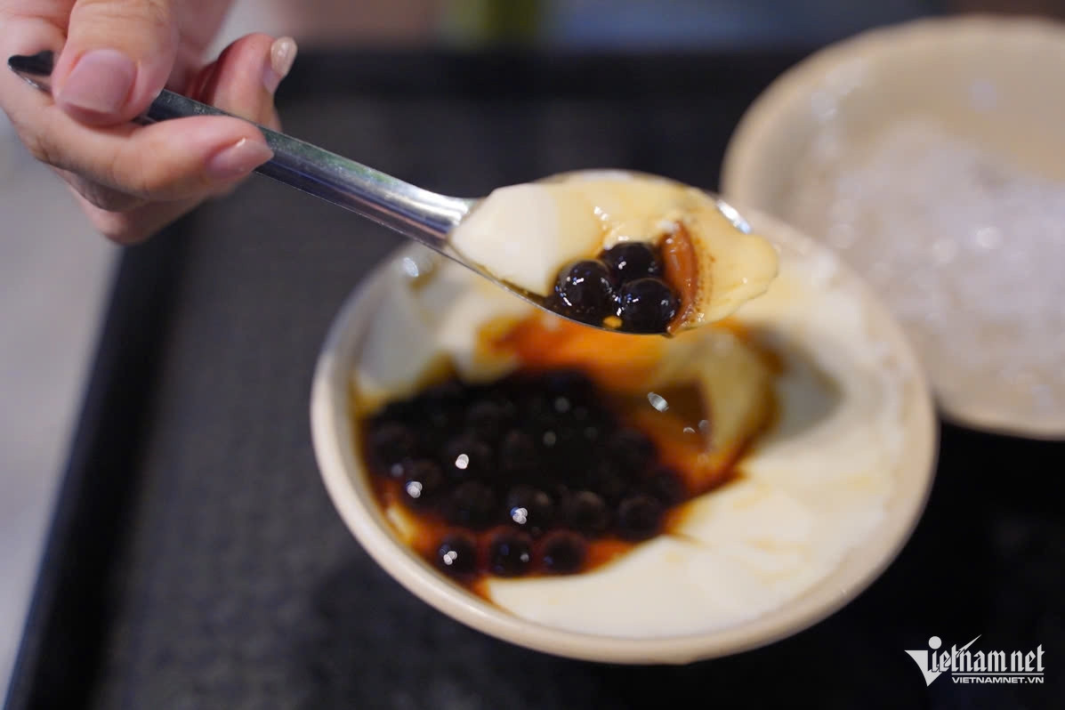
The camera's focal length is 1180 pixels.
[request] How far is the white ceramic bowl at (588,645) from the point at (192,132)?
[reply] 4.7 in.
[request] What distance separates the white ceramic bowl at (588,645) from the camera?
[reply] 8.6 in.
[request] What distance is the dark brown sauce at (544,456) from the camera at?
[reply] 10.1 in.
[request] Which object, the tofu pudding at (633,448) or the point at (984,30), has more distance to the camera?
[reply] The point at (984,30).
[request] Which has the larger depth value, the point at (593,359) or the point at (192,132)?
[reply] The point at (593,359).
